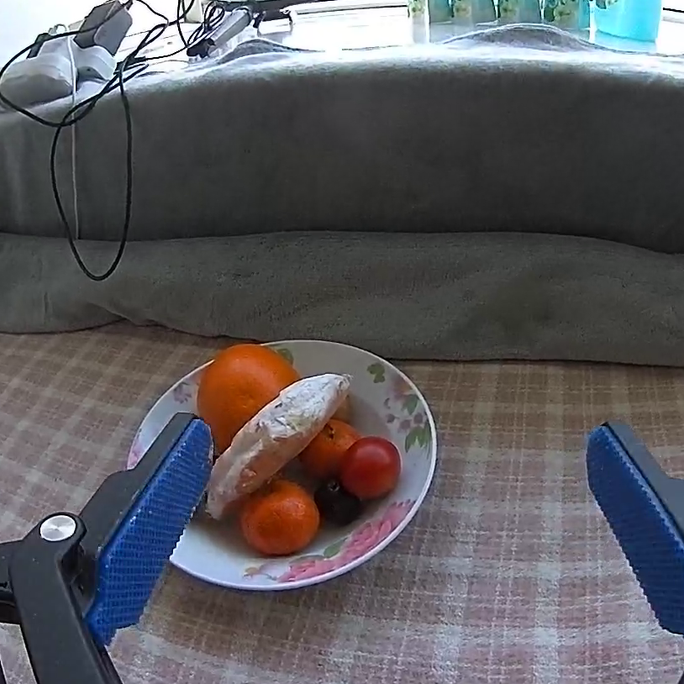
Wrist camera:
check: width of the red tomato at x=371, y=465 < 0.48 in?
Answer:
no
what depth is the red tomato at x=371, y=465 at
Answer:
0.25 m
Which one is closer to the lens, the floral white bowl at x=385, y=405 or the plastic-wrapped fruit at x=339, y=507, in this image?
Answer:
the plastic-wrapped fruit
